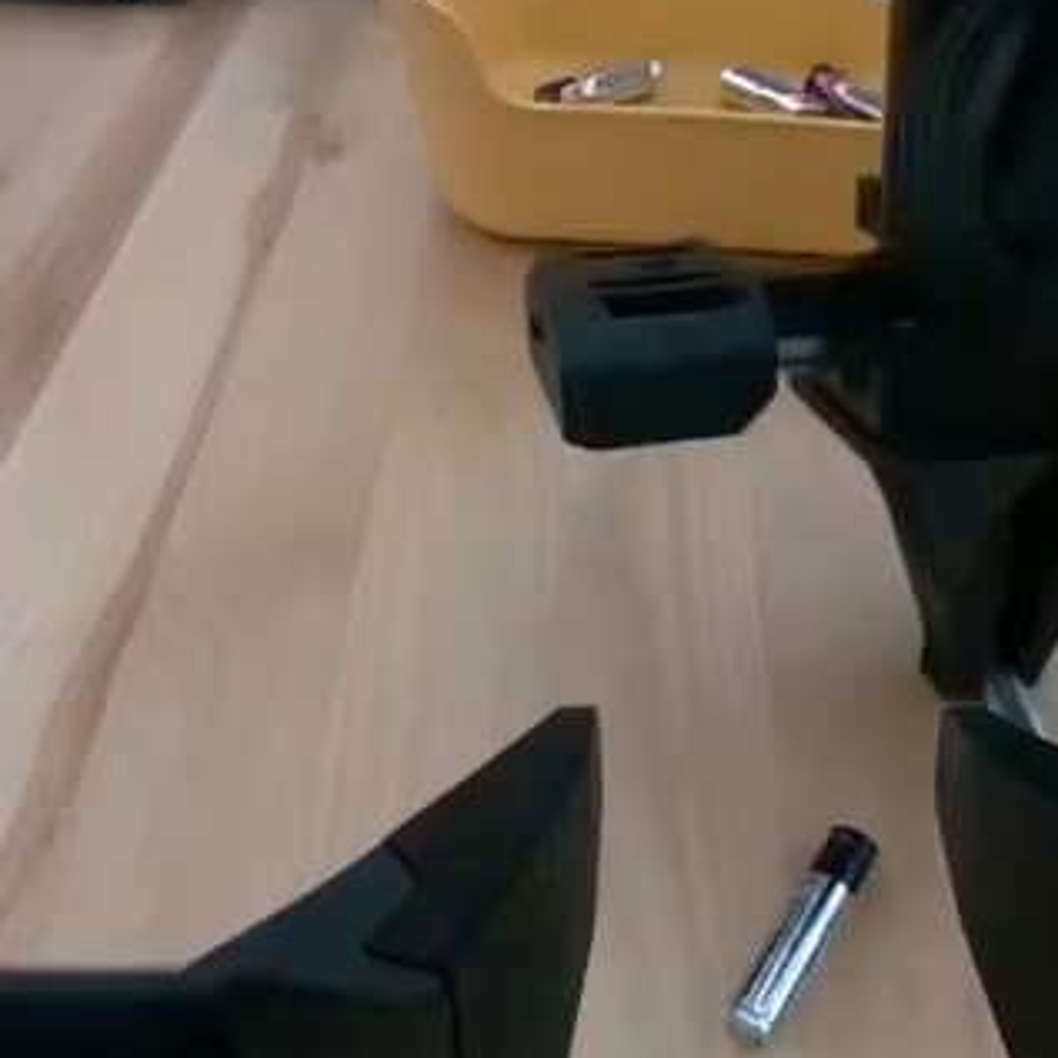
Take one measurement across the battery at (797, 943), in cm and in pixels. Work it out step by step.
Physical size ≈ 4.2 cm
Edges: (745, 1037), (859, 836)
Size in pixels = √((859 - 745)² + (1037 - 836)²) = 231 px
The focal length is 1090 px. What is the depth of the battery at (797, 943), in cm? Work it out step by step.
Distance from the camera = focal length · physical size / size in pixels = 1090 · 4.2 / 231 = 19.8 cm
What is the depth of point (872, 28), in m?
0.397
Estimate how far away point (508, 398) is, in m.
0.290
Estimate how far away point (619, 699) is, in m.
0.230
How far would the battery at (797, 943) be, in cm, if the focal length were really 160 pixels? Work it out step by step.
Distance from the camera = focal length · physical size / size in pixels = 160 · 4.2 / 231 = 2.9 cm
